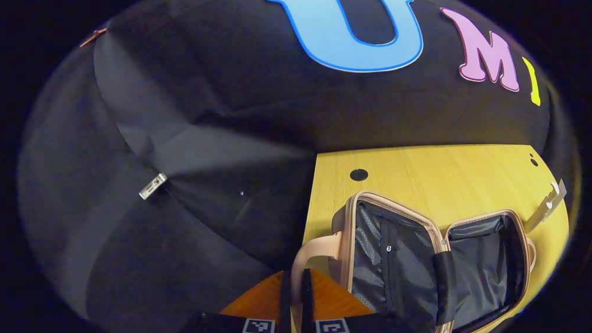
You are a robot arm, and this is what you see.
distance from camera to the pink suitcase at (x=439, y=264) - 164 millimeters
the surface at (x=356, y=303) depth - 70 millimeters
the surface at (x=276, y=90) z-depth - 401 millimeters
